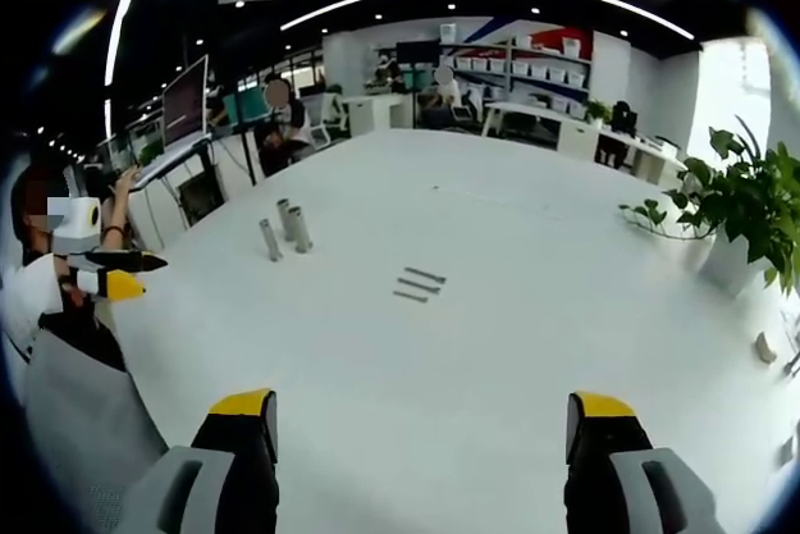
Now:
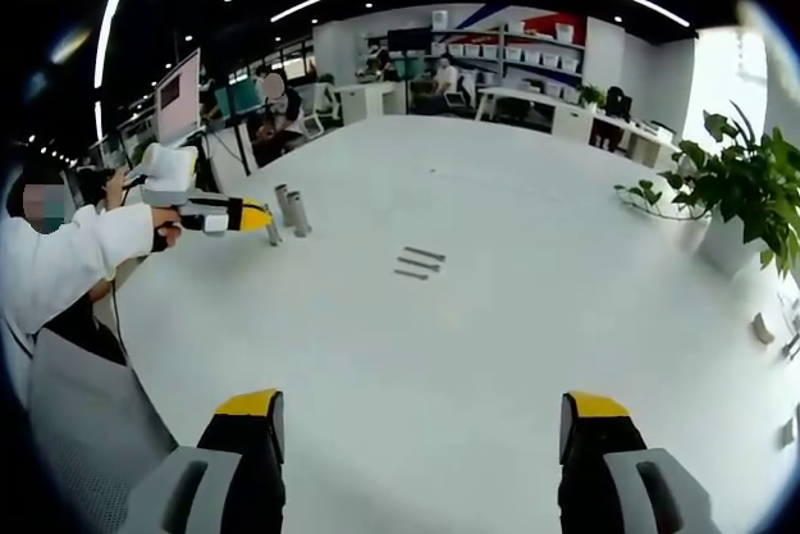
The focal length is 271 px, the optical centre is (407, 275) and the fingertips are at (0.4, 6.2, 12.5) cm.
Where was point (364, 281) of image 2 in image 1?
[363, 300]
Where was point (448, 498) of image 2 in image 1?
[445, 510]
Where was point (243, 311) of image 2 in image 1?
[242, 325]
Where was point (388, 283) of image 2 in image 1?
[388, 304]
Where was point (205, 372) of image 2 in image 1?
[202, 380]
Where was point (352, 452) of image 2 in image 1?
[347, 463]
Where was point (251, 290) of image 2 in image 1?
[250, 304]
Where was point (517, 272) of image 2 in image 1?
[519, 294]
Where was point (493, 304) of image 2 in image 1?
[493, 326]
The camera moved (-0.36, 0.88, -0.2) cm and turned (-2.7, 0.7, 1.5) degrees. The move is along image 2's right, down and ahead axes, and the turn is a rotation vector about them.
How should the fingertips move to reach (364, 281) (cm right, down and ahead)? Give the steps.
Same point in image 1: (363, 300)
Lens distortion: small
Without the rotation = (363, 300) rotated by (2.7, -0.7, -1.5) degrees = (360, 288)
Disparity in y = 288 - 281 = 7 px, too small to triangulate
Estimated depth ~ 30.0 cm
Right of the camera ~ -4.9 cm
Down from the camera ~ 0.6 cm
From the fingertips = (right, down, depth) - fingertips = (-4.9, 0.6, 30.0) - (0.4, 6.2, 12.5) = (-5.3, -5.6, 17.5) cm
Between the fingers? no
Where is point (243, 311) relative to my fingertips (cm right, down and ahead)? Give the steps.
Same point in image 1: (242, 325)
Lens distortion: too large to triangulate
Estimated depth ~ 27.1 cm
Right of the camera ~ -19.0 cm
Down from the camera ~ 4.2 cm
From the fingertips = (right, down, depth) - fingertips = (-19.0, 4.2, 27.1) - (0.4, 6.2, 12.5) = (-19.4, -2.0, 14.6) cm
Between the fingers? no
